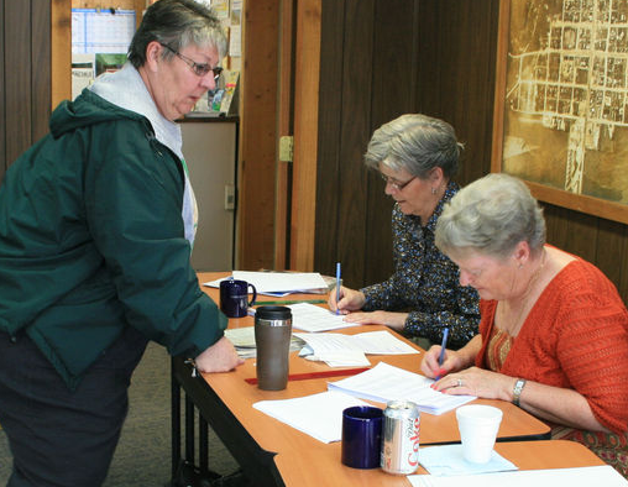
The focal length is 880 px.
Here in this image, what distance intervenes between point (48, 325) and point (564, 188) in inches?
73.6

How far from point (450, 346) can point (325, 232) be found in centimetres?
156

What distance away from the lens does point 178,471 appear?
2746mm

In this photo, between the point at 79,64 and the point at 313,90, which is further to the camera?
the point at 79,64

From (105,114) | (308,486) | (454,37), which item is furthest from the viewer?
(454,37)

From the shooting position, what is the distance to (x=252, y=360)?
2.21 meters

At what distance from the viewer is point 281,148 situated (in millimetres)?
4088

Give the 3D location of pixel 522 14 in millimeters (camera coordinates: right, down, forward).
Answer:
(779, -858, 3268)

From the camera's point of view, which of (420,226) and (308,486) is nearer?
(308,486)

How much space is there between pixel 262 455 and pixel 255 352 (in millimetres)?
623

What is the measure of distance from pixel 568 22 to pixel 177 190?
166 centimetres

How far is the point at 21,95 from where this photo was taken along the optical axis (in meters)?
3.57

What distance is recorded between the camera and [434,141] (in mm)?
2681

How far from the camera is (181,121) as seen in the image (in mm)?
6086

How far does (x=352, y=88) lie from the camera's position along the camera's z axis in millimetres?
4070

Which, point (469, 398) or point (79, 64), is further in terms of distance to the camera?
point (79, 64)

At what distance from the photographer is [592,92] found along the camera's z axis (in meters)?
2.83

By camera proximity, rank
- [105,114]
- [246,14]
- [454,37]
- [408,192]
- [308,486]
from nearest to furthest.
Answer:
[308,486] → [105,114] → [408,192] → [454,37] → [246,14]

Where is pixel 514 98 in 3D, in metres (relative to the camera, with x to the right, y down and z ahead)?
(0.77, -0.55, 3.34)

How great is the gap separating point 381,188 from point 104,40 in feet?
19.3

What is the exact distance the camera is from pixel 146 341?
83.1 inches

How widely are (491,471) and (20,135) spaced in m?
2.67

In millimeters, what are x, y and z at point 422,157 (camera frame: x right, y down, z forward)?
(328, -261, 2663)
